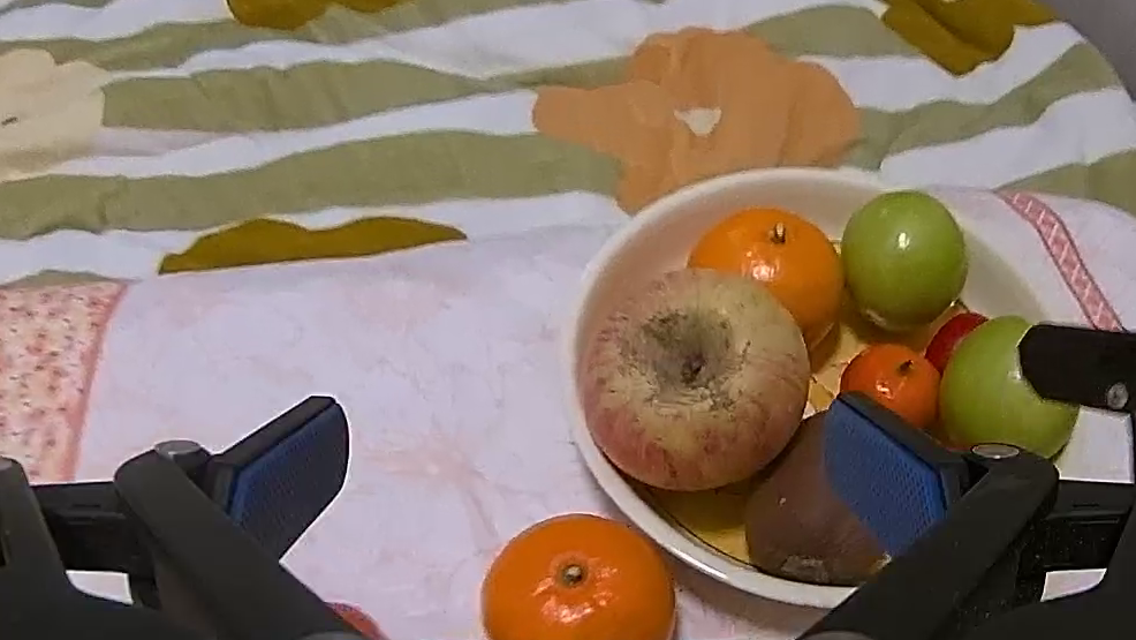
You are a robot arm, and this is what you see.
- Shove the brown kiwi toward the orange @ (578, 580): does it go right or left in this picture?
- left
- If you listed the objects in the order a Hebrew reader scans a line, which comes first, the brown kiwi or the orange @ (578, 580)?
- the brown kiwi
